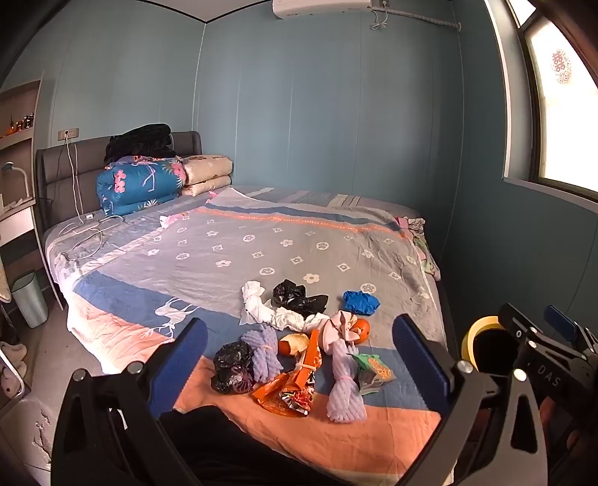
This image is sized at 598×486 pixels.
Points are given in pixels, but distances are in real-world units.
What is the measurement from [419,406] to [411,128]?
1823 millimetres

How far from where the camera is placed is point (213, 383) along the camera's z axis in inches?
10.65

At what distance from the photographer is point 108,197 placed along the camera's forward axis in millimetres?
1129

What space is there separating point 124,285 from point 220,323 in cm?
35.5

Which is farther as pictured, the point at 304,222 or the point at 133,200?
the point at 133,200

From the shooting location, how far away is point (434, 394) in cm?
6.5

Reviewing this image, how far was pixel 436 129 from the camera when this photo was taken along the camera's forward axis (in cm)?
135.3

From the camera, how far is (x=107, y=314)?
39.9cm

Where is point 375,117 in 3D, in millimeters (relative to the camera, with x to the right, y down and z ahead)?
(608, -1078, 1518)

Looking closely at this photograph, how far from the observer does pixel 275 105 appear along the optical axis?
178.4cm

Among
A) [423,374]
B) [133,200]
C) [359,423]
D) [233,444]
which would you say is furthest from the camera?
[133,200]

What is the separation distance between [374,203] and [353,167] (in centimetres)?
36.9

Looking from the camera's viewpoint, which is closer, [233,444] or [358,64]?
[233,444]

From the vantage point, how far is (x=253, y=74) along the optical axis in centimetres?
171.5

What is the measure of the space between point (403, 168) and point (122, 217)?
2.074 meters

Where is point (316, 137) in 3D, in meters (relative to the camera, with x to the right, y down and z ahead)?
(0.143, -0.989, 1.770)

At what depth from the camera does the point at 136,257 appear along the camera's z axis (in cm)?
69.5

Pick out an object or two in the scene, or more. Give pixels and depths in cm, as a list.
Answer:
- scrunched blue glove [361, 302]: 49.8 cm
- crumpled black plastic bag [232, 368]: 28.9 cm
- wide bed [224, 239]: 84.5 cm
- torn orange foil snack wrapper [290, 393]: 27.3 cm
